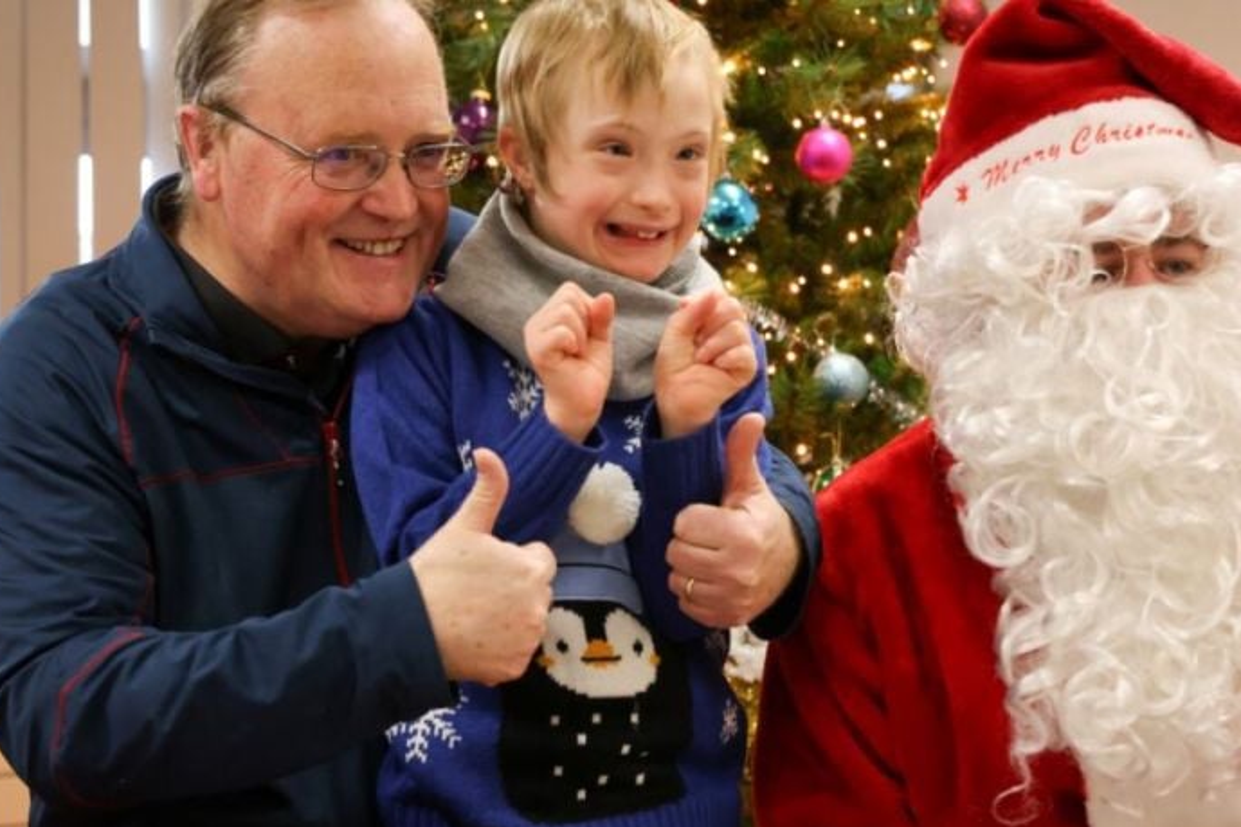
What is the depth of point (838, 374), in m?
3.406
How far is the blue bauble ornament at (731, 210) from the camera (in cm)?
327.5
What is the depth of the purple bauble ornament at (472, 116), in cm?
316.2
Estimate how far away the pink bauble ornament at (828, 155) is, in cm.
341.6
